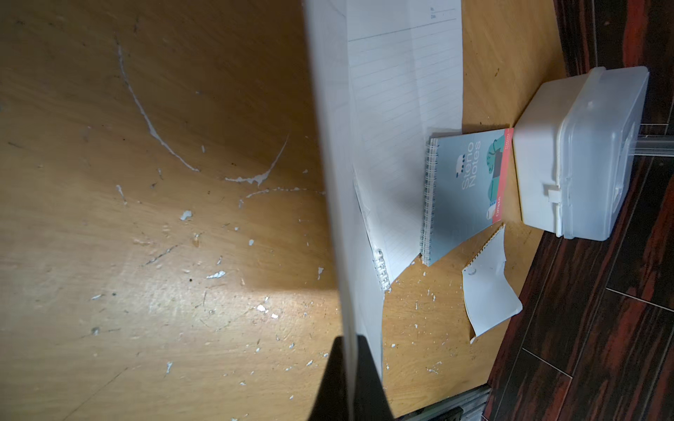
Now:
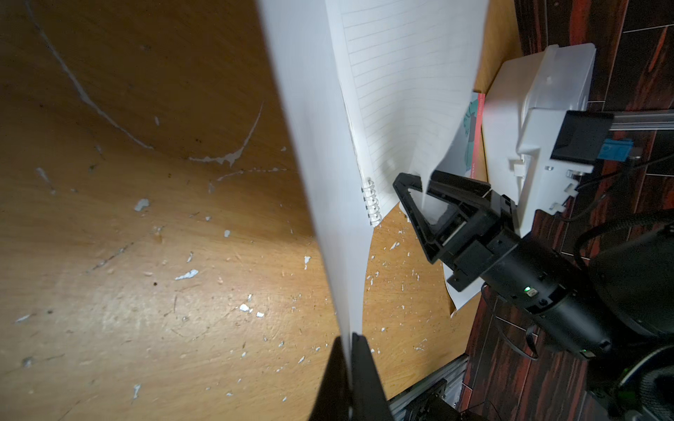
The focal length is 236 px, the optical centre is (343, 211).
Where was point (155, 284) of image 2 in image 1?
[190, 280]
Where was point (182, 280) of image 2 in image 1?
[212, 279]
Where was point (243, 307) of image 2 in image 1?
[260, 308]
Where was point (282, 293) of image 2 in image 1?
[295, 299]
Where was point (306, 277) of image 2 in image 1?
[319, 286]
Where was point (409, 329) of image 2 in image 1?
[422, 349]
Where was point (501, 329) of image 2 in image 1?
[530, 363]
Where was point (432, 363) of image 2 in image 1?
[447, 388]
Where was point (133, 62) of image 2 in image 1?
[189, 104]
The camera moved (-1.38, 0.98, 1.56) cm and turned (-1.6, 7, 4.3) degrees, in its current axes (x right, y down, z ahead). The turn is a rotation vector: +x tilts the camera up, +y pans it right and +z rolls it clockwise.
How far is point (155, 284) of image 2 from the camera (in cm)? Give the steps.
Same point in image 1: (190, 280)
Lens distortion: small
Without the rotation = (190, 280) rotated by (1.6, -7, -4.3) degrees = (153, 292)
Disparity in y = 292 - 284 = 8 px, too small to triangulate
Estimated depth ≈ 13.4 cm
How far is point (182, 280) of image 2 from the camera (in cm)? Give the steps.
Same point in image 1: (212, 279)
Lens distortion: small
Without the rotation = (212, 279) rotated by (1.6, -7, -4.3) degrees = (179, 288)
Disparity in y = 288 - 280 = 8 px, too small to triangulate
Estimated depth ≈ 14.4 cm
